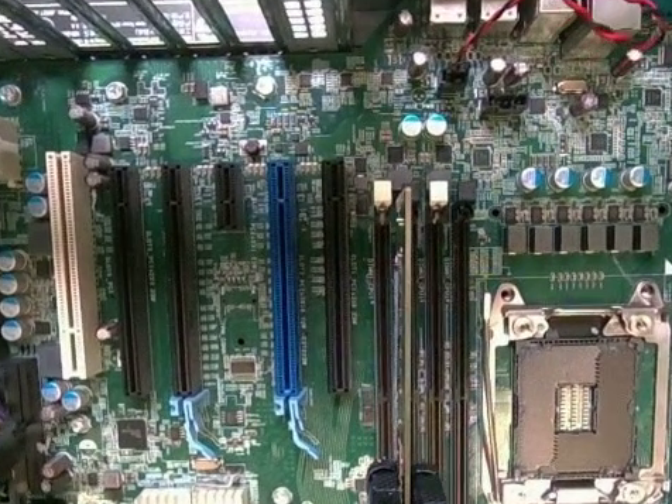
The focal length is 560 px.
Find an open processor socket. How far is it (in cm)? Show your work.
Pixel: (580, 397)
Opposite edges: (508, 402), (668, 402)
Apparent span = 668 - 508 = 160 px
Real span ~ 6.6 cm
Distance = focal length * real span / apparent span = 560 * 6.6 / 160 = 23.1 cm
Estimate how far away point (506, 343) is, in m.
0.222
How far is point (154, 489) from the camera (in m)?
0.230
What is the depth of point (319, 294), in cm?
22.3
